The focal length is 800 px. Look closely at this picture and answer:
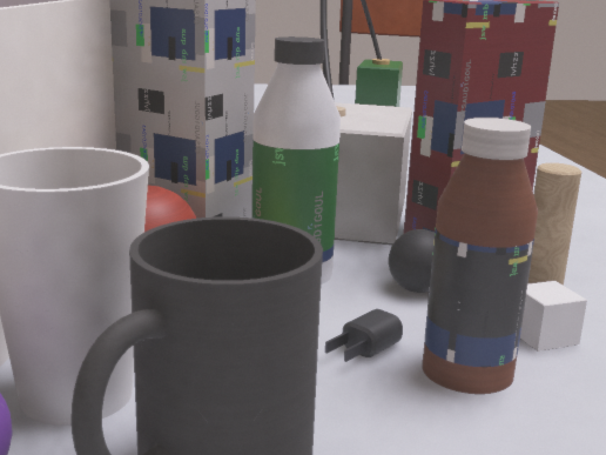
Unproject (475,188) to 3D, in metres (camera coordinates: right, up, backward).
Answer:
(0.078, 0.018, -0.364)

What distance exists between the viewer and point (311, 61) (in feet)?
1.551

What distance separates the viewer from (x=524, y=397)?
1.272ft

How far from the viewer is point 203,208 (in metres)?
0.512

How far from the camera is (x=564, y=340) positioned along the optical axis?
17.28 inches

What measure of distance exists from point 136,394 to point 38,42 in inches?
8.19

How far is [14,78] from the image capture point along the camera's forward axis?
1.282 ft

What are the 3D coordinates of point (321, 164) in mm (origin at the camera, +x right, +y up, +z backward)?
(11, 38, -483)

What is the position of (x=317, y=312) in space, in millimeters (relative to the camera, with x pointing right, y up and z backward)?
(5, -31, -294)

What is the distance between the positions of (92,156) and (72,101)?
0.103 meters

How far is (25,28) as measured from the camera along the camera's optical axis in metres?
0.398

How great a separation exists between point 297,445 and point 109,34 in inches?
12.50

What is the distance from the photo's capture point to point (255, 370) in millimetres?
274

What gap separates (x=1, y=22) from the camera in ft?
1.229

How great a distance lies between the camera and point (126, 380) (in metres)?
0.362
